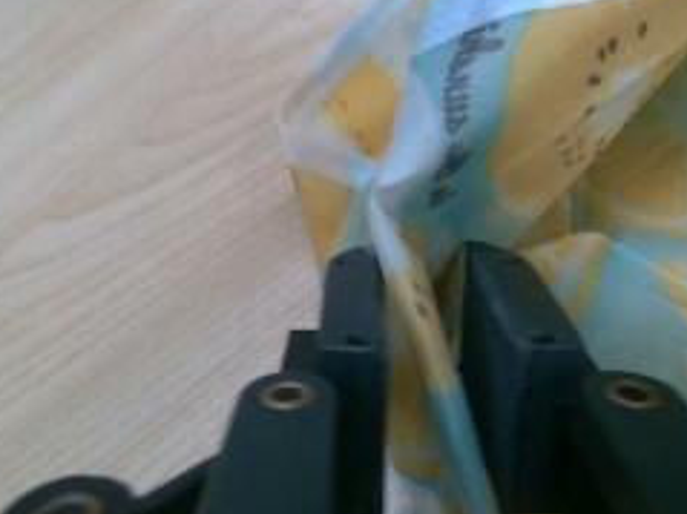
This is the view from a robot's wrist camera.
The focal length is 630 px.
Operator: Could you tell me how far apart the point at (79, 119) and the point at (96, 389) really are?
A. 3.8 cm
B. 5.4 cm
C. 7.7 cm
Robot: C
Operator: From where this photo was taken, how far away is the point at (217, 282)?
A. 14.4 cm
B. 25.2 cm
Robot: A
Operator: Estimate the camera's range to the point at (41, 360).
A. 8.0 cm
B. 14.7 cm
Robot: B
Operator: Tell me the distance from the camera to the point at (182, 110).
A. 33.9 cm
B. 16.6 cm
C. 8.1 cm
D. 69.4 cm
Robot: B
